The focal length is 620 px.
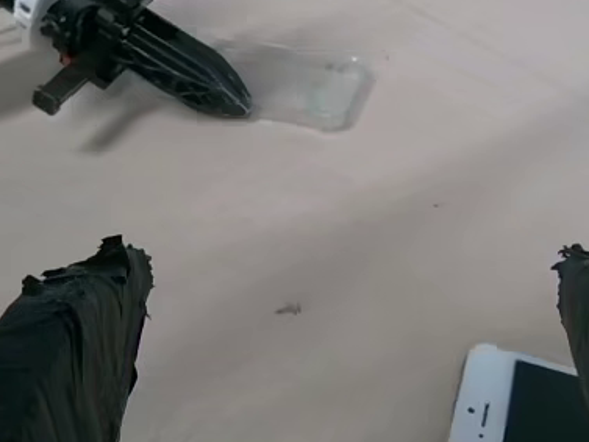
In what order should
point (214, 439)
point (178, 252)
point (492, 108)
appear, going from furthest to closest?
point (492, 108)
point (178, 252)
point (214, 439)

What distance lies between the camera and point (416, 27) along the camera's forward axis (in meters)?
0.388

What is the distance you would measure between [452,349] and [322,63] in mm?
194

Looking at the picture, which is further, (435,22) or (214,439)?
(435,22)

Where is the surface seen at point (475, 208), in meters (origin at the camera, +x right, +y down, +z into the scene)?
(0.078, -0.005, 0.267)

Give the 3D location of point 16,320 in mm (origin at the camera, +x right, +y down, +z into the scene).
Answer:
(-32, 12, 71)

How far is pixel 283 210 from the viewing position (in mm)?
267

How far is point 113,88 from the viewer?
1.062 feet

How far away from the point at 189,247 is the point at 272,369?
6.8 centimetres

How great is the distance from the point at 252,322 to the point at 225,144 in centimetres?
10.6

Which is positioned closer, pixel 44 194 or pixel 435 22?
pixel 44 194

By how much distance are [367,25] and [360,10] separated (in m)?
0.020

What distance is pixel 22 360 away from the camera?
0.213ft

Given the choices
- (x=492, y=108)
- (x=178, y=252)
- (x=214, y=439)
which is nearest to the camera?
(x=214, y=439)

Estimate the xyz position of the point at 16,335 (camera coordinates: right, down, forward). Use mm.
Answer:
(-31, 13, 69)

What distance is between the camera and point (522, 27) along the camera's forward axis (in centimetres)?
39.0

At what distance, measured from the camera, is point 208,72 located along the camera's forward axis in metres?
0.302

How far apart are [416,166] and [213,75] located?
0.353 feet

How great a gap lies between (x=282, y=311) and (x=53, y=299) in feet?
0.514

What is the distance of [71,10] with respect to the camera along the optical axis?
287mm

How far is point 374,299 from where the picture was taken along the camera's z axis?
0.756 ft

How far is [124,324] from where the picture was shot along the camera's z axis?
3.51 inches
